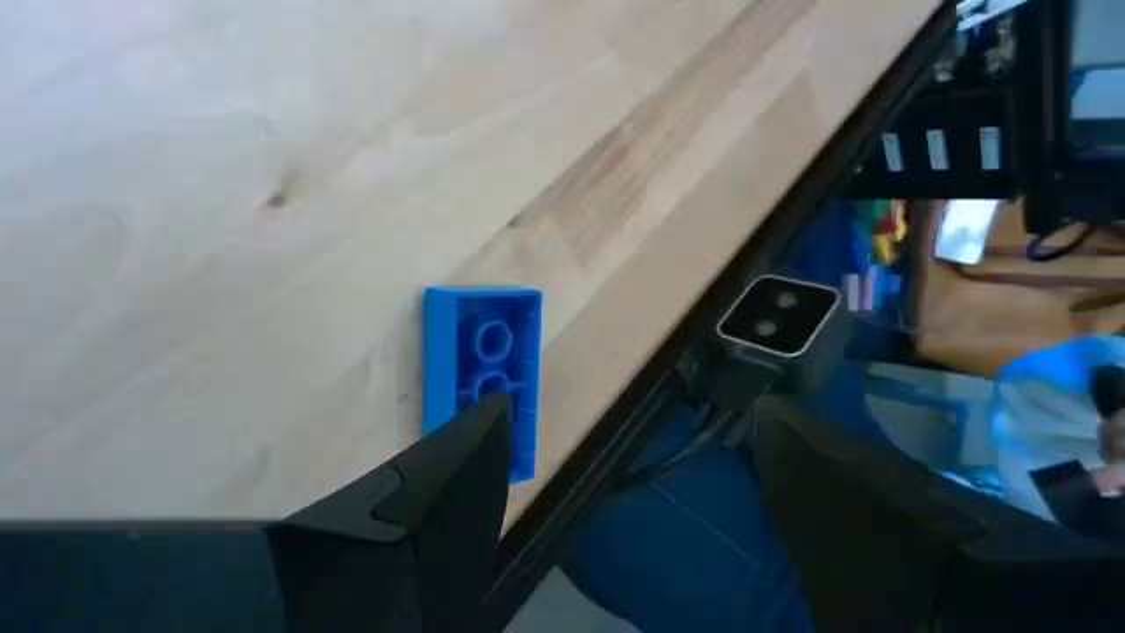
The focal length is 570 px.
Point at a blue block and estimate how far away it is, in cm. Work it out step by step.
Position in the image: (482, 317)
Edges: (426, 381), (538, 386)
Apparent size = sqrt((538 - 426)^2 + (386 - 381)^2) = 112 px
Real size: about 3.6 cm
Distance from the camera = focal length * real size / apparent size = 570 * 3.6 / 112 = 18.3 cm
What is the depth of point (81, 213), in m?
0.129
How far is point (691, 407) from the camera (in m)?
0.254
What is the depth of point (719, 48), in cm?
25.5
